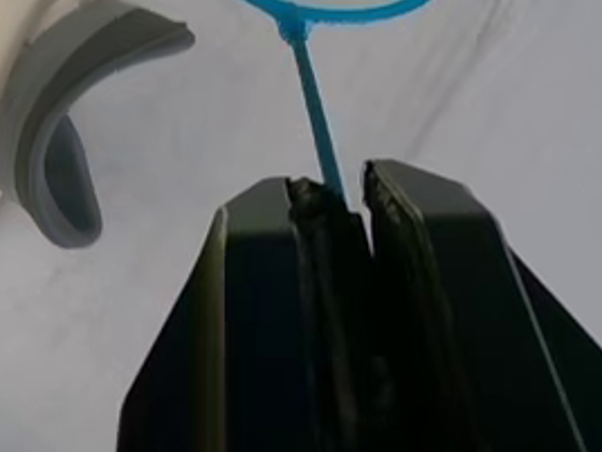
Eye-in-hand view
Which is nearer in depth, the spot at pixel [185, 37] or the spot at pixel [459, 205]? Return JSON.
=> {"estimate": "spot at pixel [459, 205]"}
Checking: how far is the spot at pixel [21, 151] from my camera right now? (in inches) Return JSON.
=> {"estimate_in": 22.5}
Which is more close to camera, the spot at pixel [479, 277] or the spot at pixel [28, 39]? Return JSON.
=> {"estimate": "spot at pixel [479, 277]"}
How far away from the viewer does the spot at pixel [526, 297] sit? (in inches) Return JSON.
=> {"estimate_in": 2.7}
Work out how far the spot at pixel [126, 426] is from the camera's viewpoint. (in inches) Return JSON.
=> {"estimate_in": 2.5}
Distance from the spot at pixel [126, 426] to the spot at pixel [21, 151]? (in inches) Return JSON.
=> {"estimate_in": 21.2}
